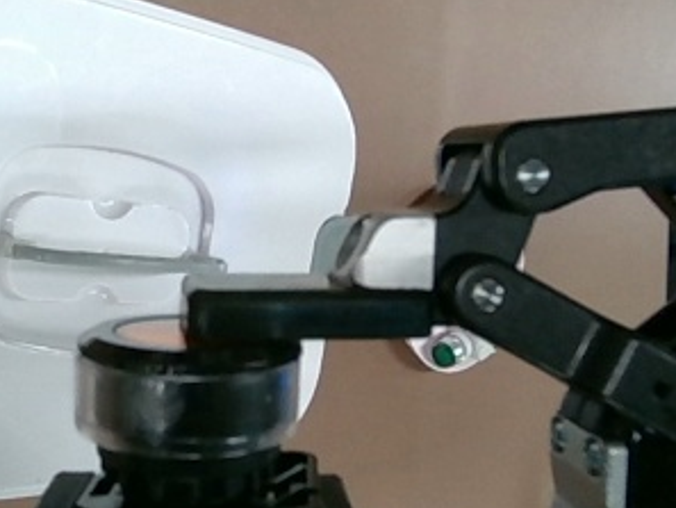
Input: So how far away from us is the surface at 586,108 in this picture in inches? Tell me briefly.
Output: About 38.1 inches from the camera.
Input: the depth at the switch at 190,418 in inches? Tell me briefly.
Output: The camera is 5.4 inches from the switch at 190,418.
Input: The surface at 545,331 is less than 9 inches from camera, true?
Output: Yes
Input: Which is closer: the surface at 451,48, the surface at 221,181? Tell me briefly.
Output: It looks like the surface at 221,181 is nearer.
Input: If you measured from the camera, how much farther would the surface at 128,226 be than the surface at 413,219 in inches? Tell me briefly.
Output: Approximately 10.0 inches.
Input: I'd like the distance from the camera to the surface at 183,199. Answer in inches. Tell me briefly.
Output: 17.3 inches.
